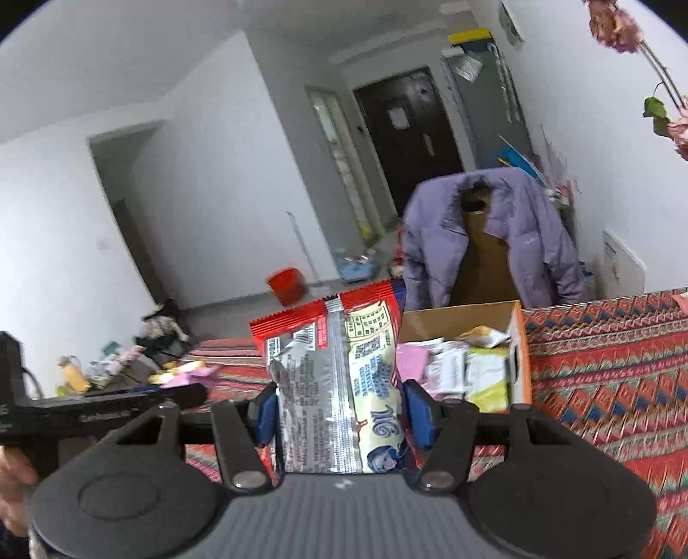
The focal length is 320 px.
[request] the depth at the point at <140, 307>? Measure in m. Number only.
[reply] 2.49
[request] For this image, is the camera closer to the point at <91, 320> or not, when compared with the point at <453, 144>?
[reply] yes
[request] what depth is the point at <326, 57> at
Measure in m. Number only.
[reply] 3.40
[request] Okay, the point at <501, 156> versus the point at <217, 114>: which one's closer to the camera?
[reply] point at <501, 156>
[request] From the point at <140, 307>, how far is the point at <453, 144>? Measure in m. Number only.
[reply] 4.33
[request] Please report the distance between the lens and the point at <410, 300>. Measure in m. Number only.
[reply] 1.41
